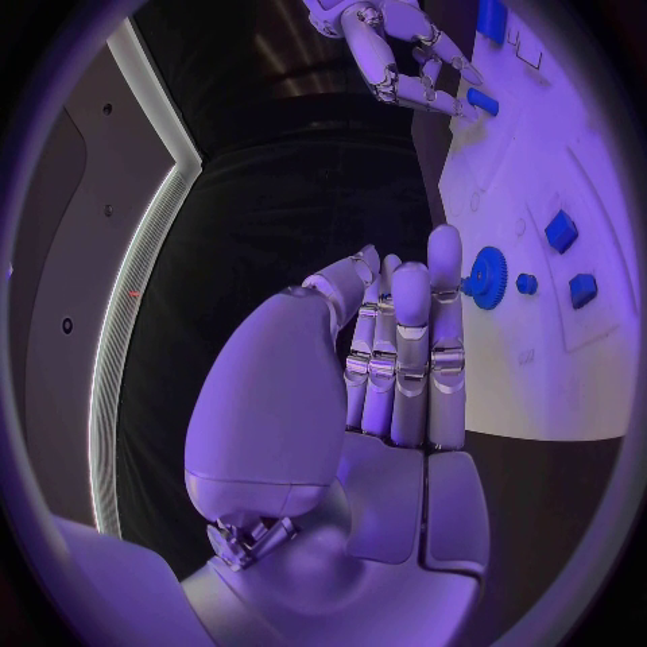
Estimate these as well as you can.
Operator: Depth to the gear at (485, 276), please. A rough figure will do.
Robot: approx. 15 cm
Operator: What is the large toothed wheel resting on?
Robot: It is on the pale table surface.
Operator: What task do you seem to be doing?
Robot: I seem to be handling or sorting small parts at a table.
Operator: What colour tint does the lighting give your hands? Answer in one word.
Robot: Purple
